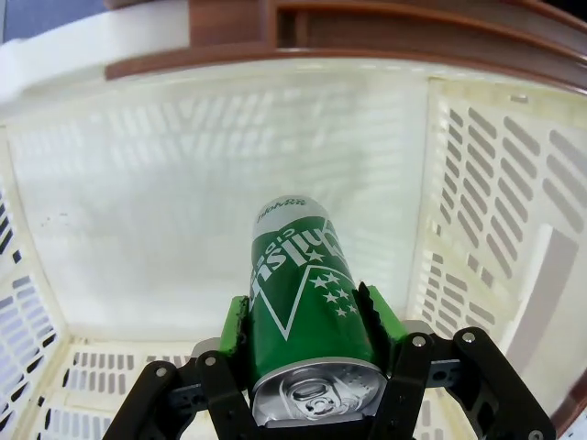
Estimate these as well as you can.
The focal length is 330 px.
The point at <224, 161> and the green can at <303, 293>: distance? approximately 14.7 centimeters
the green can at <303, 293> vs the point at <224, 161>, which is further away the point at <224, 161>
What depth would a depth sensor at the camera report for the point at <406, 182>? approximately 25.4 centimeters
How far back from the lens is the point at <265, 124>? approximately 22.9 centimeters
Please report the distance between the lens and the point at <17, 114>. approximately 20.0 centimeters
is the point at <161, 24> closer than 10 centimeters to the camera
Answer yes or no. no
